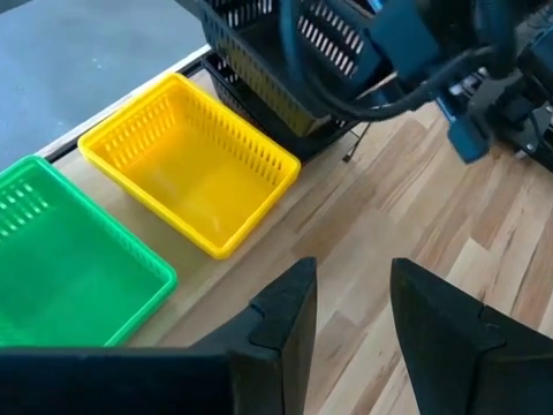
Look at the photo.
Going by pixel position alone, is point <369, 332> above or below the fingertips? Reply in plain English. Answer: Point <369, 332> appears below the fingertips in the shot.
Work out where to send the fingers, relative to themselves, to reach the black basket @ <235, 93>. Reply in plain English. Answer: Seen from the gripper's frame, the fingertips reach the black basket @ <235, 93> by moving 0.110 meters left, 0.037 meters up and 0.326 meters forward.
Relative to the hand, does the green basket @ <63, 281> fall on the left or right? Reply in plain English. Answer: Relative to the end effector, the green basket @ <63, 281> falls on the left.
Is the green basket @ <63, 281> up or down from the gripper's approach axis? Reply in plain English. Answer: For pointing at the green basket @ <63, 281>, the required vertical shift in the end effector's frame is down.
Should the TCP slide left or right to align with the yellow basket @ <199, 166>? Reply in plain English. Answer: To line up with the yellow basket @ <199, 166>, the gripper must shift left.
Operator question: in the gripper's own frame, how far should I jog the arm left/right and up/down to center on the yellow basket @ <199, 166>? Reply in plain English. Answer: The sideways and vertical offset from the gripper's axis to the yellow basket @ <199, 166> is 0.141 meters left and 0.033 meters down.
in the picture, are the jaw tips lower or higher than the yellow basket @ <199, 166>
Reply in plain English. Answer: In the picture, the jaw tips appear lower than the yellow basket @ <199, 166>.
